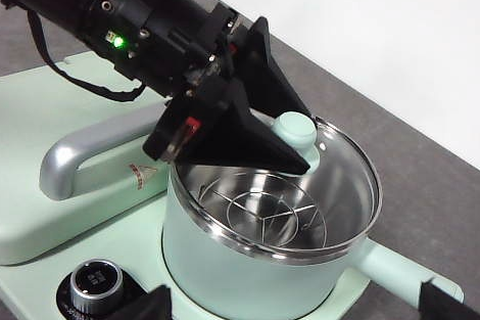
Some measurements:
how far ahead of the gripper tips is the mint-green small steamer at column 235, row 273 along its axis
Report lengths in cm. About 15.7 centimetres.
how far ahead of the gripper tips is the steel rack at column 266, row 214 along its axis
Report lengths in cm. About 26.0 centimetres.
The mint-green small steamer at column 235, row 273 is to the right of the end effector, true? nope
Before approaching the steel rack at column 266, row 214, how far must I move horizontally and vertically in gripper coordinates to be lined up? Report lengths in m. The sideways and vertical offset from the gripper's axis to the steel rack at column 266, row 214 is 0.026 metres to the left and 0.093 metres down.
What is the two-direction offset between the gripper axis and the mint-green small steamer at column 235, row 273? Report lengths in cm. Move 4.0 centimetres to the left and 8.9 centimetres down.
